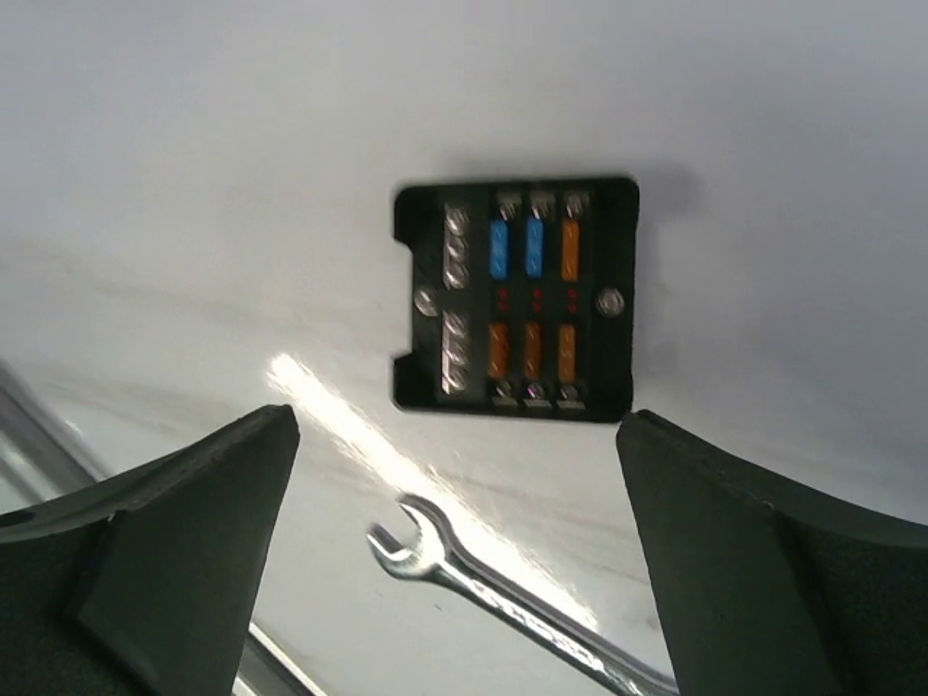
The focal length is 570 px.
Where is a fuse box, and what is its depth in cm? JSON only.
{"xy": [515, 297], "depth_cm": 20.5}
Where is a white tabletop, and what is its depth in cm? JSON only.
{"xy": [218, 174], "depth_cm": 26.7}
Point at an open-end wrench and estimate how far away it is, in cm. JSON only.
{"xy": [500, 587], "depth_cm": 24.1}
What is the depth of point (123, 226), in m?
0.282
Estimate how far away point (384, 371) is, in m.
0.251
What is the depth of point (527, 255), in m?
0.202
